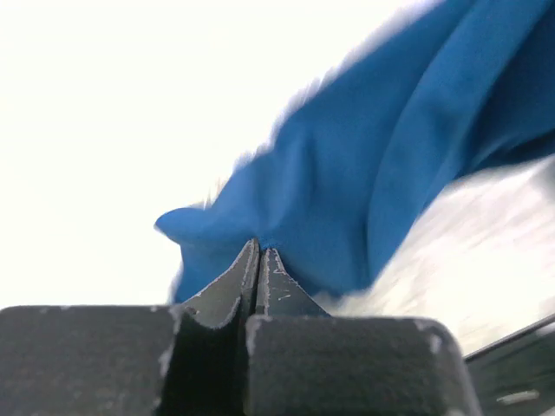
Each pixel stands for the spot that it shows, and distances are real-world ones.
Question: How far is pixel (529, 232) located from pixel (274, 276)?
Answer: Estimated: 54.7 centimeters.

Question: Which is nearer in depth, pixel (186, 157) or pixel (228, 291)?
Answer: pixel (228, 291)

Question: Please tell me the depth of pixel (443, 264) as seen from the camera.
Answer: That's 44.5 centimeters.

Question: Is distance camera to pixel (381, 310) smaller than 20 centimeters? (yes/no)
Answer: no

